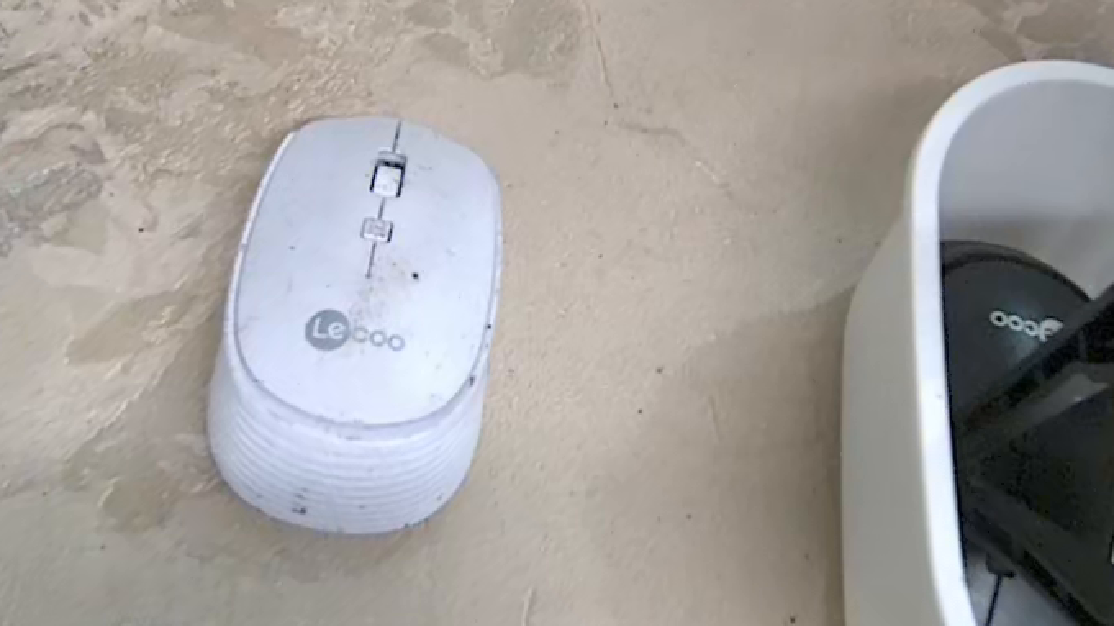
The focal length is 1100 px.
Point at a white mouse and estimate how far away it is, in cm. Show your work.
Position in the image: (359, 315)
Opposite edges: (328, 529), (386, 119)
Apparent size = √((386 - 328)² + (529 - 119)²) = 414 px
Physical size ≈ 9.2 cm
Depth = focal length × physical size / apparent size = 1100 × 9.2 / 414 = 24.4 cm
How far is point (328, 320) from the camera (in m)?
0.223
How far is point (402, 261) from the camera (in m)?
0.235
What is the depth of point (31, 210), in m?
0.256
